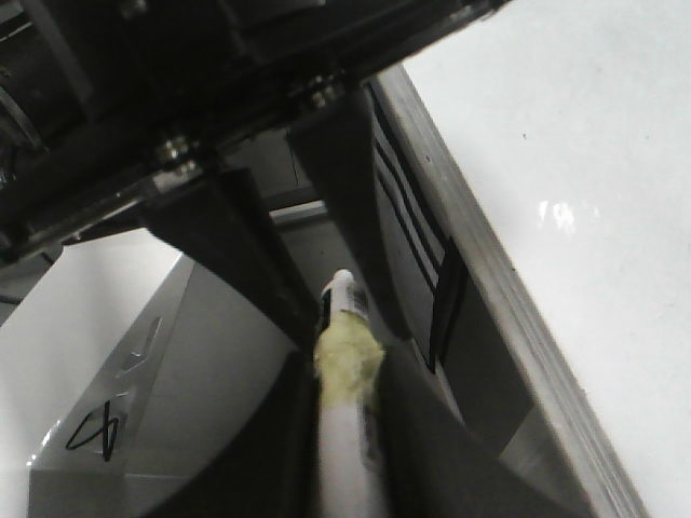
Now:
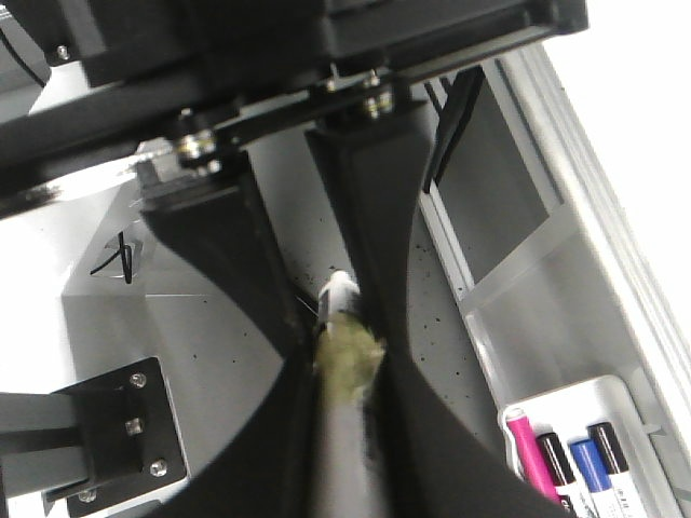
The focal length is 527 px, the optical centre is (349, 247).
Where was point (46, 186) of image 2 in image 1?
moved
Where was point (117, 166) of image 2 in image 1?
moved
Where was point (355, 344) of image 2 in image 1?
moved
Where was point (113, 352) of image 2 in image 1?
out of view
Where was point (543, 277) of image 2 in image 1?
[543, 471]
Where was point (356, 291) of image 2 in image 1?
moved
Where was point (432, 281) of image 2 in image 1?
hidden
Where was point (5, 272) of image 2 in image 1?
out of view
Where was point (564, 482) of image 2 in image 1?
out of view
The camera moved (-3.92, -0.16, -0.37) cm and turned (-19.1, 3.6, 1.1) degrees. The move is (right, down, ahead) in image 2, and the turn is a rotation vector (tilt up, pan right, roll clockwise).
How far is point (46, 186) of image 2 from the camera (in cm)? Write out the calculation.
Match in image 1: it moved, so can't triangulate
Depth by eye ≈ 10.9 cm
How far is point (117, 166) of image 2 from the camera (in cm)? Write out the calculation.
Match in image 1: it moved, so can't triangulate
Depth by eye ≈ 10.9 cm
